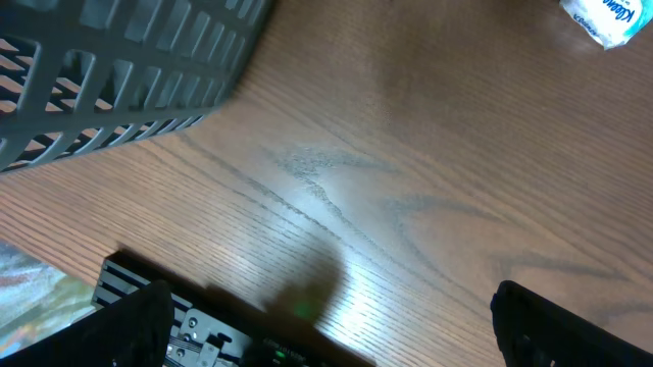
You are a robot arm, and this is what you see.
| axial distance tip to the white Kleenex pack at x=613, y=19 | 7 inches. |
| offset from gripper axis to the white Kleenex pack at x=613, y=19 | 8 inches to the right; 3 inches up. |
